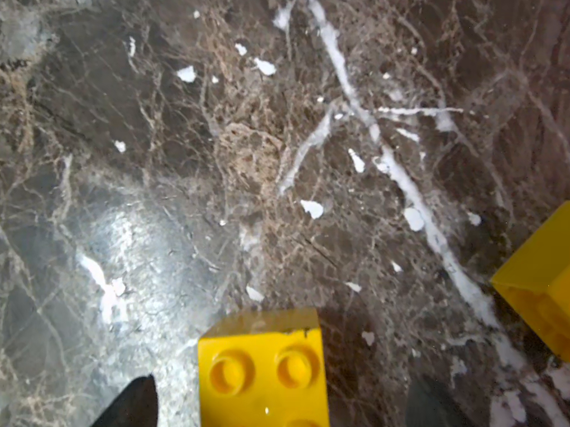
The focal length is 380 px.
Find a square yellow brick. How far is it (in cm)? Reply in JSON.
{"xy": [264, 395], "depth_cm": 9.2}
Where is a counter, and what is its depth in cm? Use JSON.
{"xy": [210, 68], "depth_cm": 14.7}
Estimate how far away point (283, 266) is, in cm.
13.4
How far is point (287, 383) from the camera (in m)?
0.09
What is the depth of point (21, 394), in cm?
13.3
